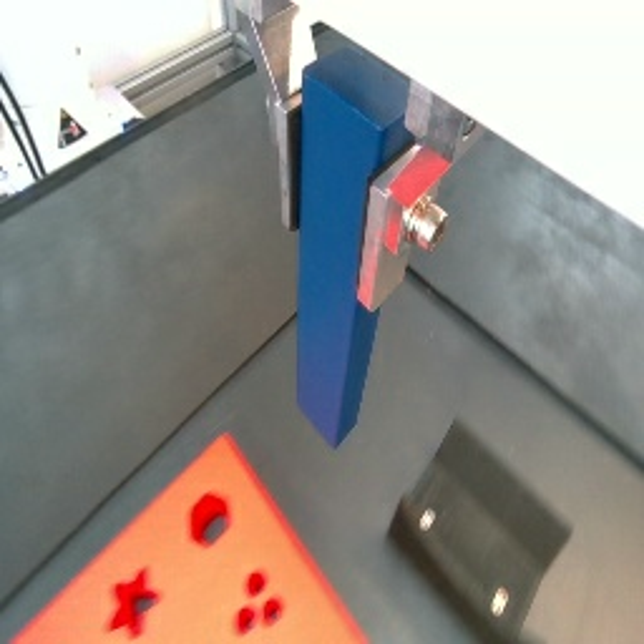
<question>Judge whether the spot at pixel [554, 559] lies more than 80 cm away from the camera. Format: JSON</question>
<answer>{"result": false}</answer>
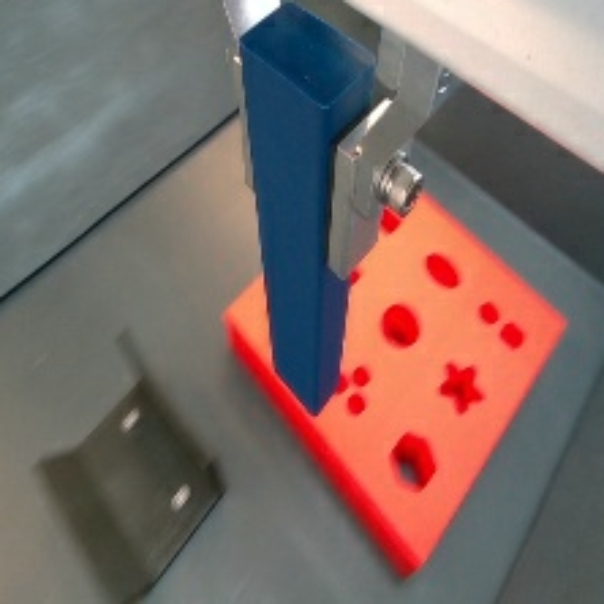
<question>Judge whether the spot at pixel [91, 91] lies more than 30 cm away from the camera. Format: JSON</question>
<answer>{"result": true}</answer>
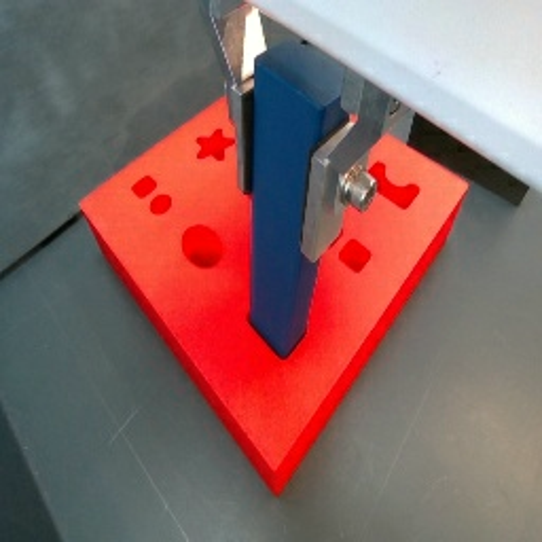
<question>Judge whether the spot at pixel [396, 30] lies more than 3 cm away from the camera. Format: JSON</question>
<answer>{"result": true}</answer>
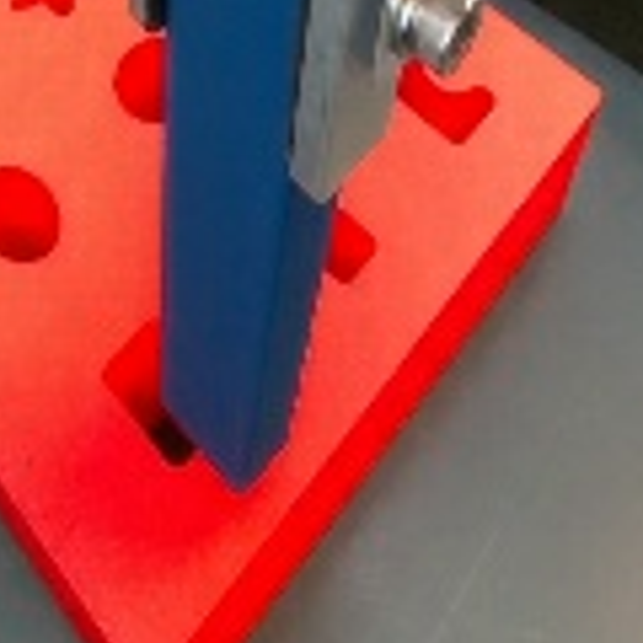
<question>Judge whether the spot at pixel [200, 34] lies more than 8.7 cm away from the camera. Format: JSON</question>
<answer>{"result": true}</answer>
